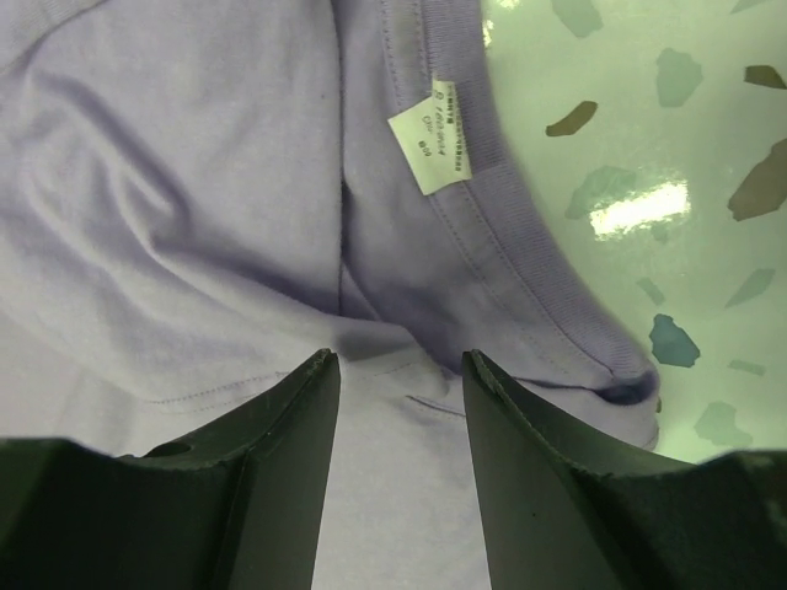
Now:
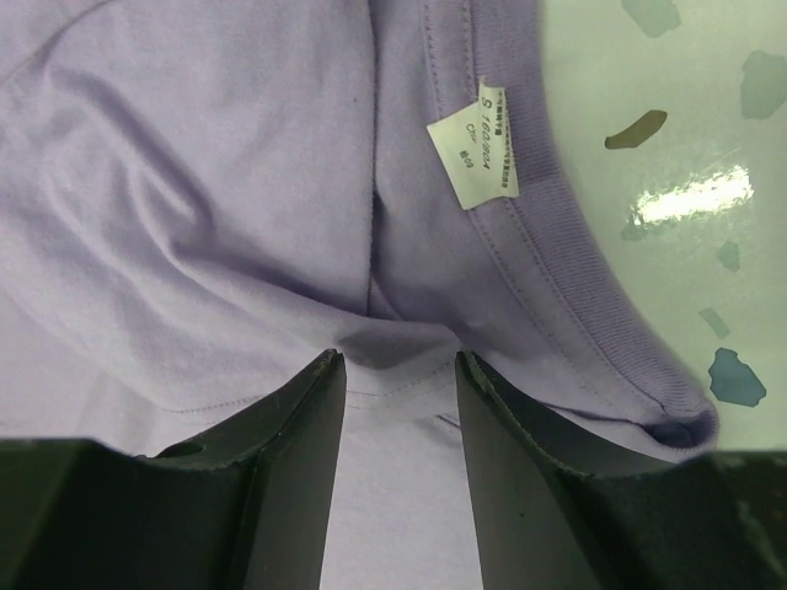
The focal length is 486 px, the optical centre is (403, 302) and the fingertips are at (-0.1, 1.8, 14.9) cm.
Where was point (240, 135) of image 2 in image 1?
[217, 132]
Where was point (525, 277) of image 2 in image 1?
[482, 255]
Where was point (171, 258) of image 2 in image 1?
[151, 252]
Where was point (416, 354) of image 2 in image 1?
[385, 336]
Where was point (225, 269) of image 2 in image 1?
[203, 262]
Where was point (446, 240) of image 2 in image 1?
[409, 223]
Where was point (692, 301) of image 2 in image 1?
[631, 272]
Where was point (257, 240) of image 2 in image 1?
[234, 232]
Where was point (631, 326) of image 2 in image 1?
[578, 297]
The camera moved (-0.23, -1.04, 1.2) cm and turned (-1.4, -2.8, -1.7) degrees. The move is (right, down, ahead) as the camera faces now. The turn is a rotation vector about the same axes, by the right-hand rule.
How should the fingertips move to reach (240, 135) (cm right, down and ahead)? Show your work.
Match in image 1: (217, 132)
Lens distortion: small, but the shift is too small to rely on once the turn is undone
Depth ≈ 13.9 cm
Right of the camera = (x - centre x) · depth / focal length = (240 - 403) · 13.9 / 486 = -4.7 cm
Down from the camera = (y - centre y) · depth / focal length = (135 - 302) · 13.9 / 486 = -4.8 cm
From the fingertips = (right, down, depth) - fingertips = (-4.7, -4.8, 13.9) - (-0.1, 1.8, 14.9) = (-4.6, -6.6, -1.0) cm
Between the fingers? no
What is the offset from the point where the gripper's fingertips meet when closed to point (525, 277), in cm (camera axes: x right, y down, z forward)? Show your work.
Match in image 1: (482, 255)
Lens distortion: small
Without the rotation = (482, 255) rotated by (1.4, 2.8, 1.7) degrees = (508, 245)
Shift in y = 245 - 277 = -32 px
Pixels from centre = 245 - 302 = -57 px
Depth = (focal length · move down - pixels from centre · move ahead) / shift = (486 · (-1.04) - (-57) · 1.2) / (-32) = (-505.44 - (-68.4)) / (-32) = -437.04 / (-32) = 13.7 cm
Right of the camera = (x - centre x) · depth / focal length = (525 - 403) · 13.7 / 486 = 3.4 cm
Down from the camera = (y - centre y) · depth / focal length = (277 - 302) · 13.7 / 486 = -0.7 cm
From the fingertips = (right, down, depth) - fingertips = (3.4, -0.7, 13.7) - (-0.1, 1.8, 14.9) = (3.5, -2.5, -1.2) cm
Between the fingers? no
